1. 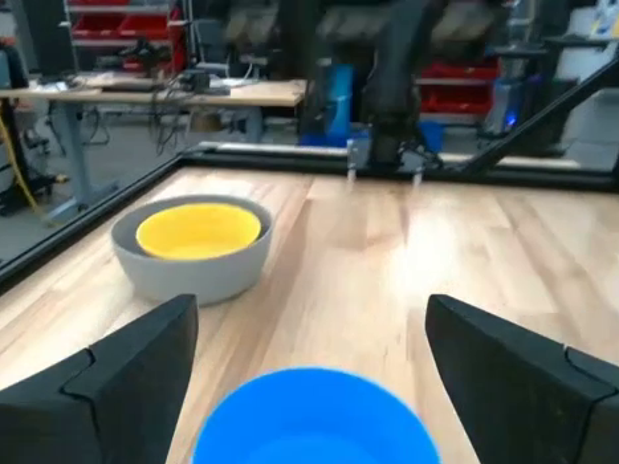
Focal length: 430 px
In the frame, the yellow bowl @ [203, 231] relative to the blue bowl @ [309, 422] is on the left.
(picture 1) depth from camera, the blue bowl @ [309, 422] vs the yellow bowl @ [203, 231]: closer
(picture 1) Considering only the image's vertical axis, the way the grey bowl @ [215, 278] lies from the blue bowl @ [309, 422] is up.
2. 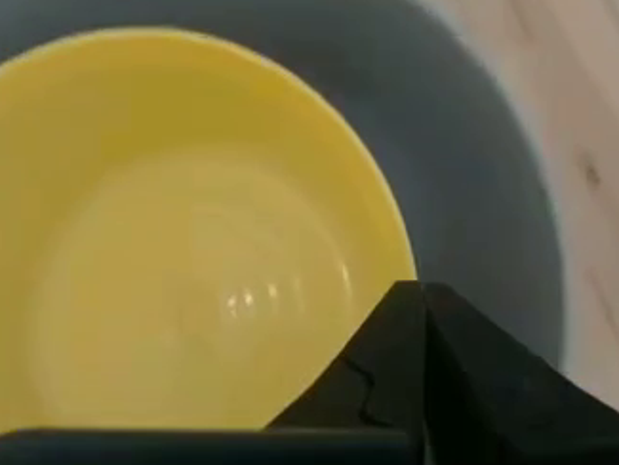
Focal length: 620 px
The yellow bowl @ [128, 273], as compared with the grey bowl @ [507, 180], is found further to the left in the image.
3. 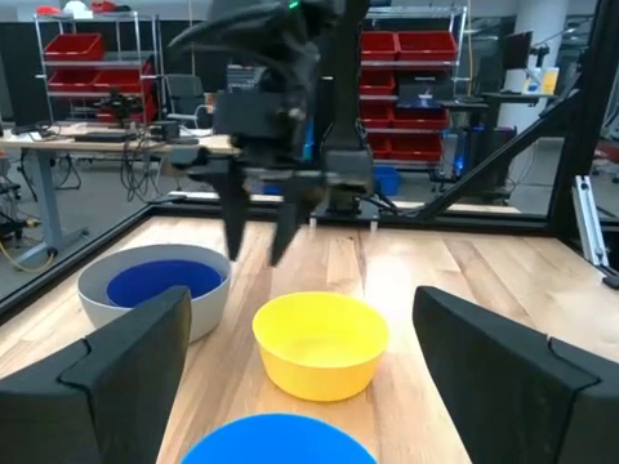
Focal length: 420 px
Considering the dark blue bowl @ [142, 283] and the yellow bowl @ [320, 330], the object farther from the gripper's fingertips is the dark blue bowl.
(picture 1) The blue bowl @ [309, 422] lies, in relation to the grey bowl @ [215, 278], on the right side of it in the image.
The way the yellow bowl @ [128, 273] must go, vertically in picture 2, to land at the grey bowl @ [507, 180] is up.
